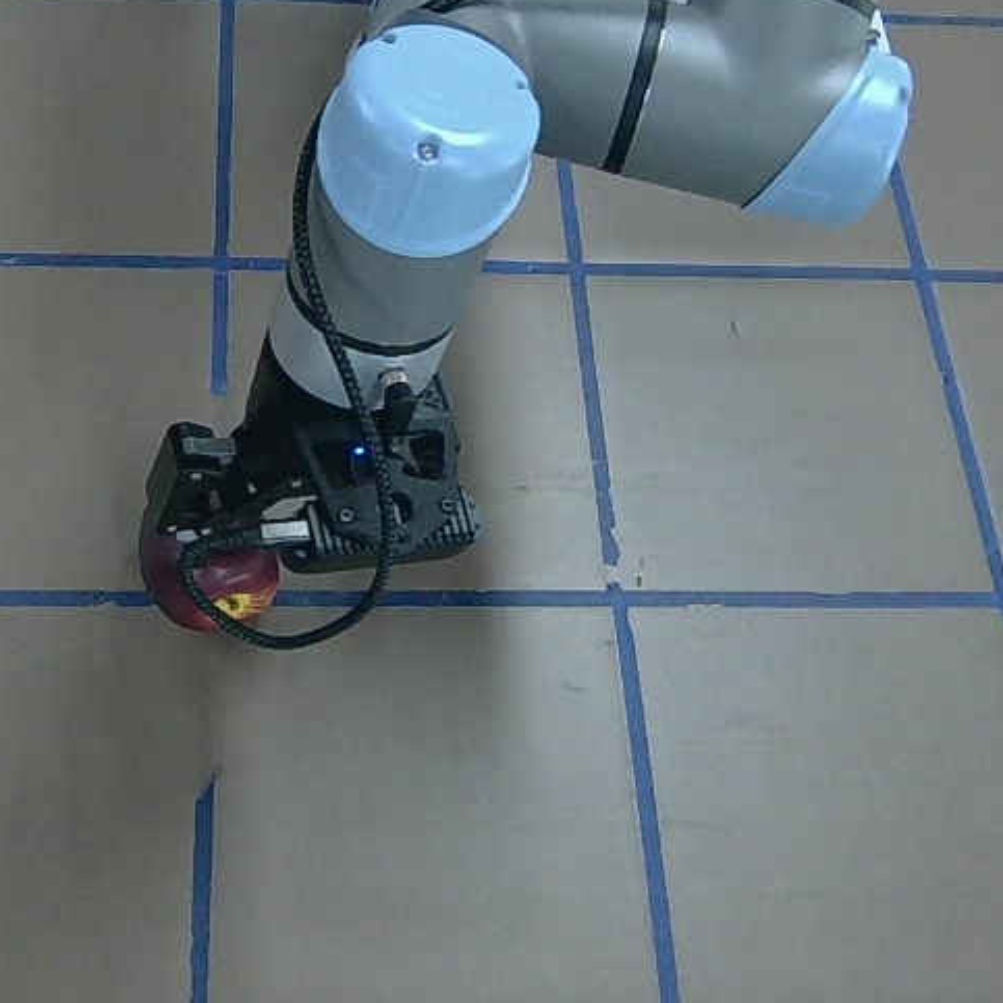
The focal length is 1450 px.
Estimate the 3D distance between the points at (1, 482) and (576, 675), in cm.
36.4
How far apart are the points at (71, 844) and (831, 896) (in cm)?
41.2
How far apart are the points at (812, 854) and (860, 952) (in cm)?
5.3
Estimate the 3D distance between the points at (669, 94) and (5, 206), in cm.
54.0
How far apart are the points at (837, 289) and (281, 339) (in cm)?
52.9
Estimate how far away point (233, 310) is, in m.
0.950
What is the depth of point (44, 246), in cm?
97.3
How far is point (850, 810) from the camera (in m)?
0.807
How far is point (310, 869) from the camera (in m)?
0.777
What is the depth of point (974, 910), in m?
0.783
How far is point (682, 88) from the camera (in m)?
0.578
